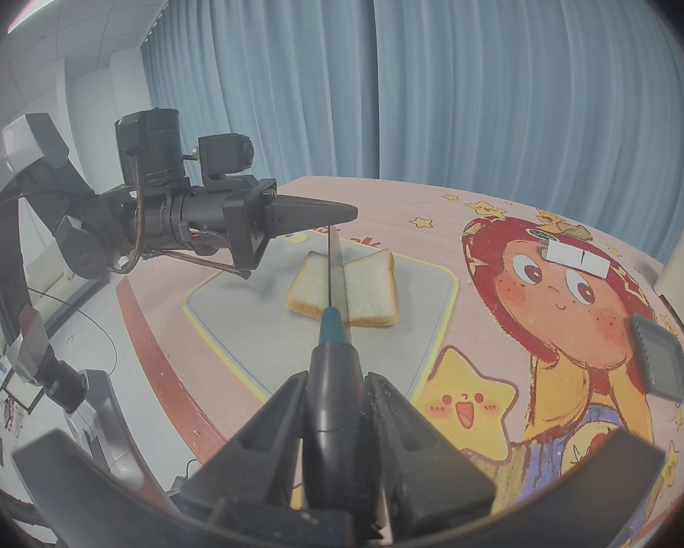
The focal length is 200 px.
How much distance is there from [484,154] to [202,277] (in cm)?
103.2

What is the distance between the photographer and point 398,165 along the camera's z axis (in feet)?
2.934

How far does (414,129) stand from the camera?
0.767 m

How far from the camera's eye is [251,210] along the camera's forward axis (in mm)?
123

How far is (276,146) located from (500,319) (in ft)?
4.916

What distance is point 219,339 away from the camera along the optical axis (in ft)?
0.527

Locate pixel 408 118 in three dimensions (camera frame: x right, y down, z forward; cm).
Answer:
(30.0, -69.2, 75.0)

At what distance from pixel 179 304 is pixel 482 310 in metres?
0.322

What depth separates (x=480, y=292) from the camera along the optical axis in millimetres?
180

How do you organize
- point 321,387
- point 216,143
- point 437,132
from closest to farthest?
point 321,387
point 216,143
point 437,132

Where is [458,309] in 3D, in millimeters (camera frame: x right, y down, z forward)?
(105, 32, 168)

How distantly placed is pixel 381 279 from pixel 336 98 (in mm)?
1075

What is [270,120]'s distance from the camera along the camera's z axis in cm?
109.1

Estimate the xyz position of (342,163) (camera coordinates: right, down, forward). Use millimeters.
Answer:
(3, -607, 1034)

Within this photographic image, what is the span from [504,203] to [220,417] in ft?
1.859

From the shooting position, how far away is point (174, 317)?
0.184 m

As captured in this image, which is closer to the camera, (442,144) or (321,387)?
(321,387)

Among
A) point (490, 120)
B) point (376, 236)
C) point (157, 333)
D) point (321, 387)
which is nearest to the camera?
point (321, 387)

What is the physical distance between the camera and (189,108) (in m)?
1.279

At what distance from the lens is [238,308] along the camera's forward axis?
18.8cm

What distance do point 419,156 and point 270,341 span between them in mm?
986

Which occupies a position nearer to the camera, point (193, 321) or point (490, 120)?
point (193, 321)

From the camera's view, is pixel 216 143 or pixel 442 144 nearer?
pixel 216 143
